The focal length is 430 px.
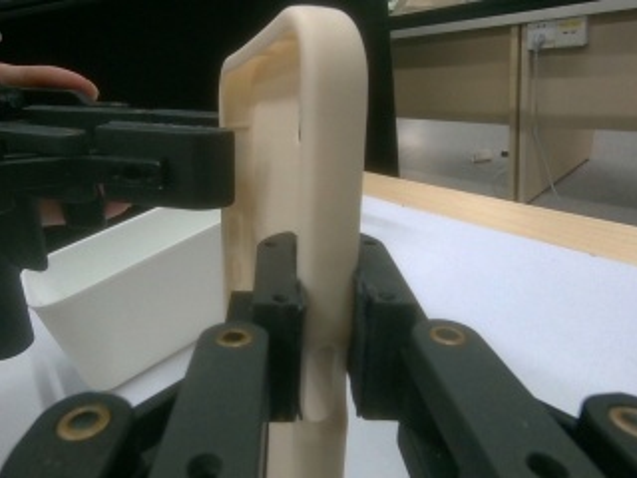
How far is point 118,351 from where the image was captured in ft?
1.040

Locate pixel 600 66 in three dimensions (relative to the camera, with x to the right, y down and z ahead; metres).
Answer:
(0.860, -0.530, 1.408)

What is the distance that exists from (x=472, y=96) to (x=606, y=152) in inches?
32.39

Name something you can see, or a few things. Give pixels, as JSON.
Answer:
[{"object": "case", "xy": [295, 150]}]

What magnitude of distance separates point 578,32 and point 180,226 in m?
1.483

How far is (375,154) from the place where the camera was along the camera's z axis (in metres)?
1.463

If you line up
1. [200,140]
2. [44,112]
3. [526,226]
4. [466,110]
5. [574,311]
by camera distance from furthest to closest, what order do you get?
[466,110], [526,226], [574,311], [44,112], [200,140]

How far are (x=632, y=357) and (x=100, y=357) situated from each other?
1.171ft

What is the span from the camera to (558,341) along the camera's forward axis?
0.302 meters

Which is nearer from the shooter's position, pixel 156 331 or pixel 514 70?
pixel 156 331

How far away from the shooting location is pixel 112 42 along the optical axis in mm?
759

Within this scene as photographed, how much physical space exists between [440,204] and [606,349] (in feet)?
0.923

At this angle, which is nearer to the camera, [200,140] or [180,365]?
[200,140]

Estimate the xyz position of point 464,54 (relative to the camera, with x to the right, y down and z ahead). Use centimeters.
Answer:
(53.7, -68.3, 165.4)

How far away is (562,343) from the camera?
0.301 m

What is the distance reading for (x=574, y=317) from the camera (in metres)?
0.319

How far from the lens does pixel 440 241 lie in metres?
0.437

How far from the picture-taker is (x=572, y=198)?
178.4 cm
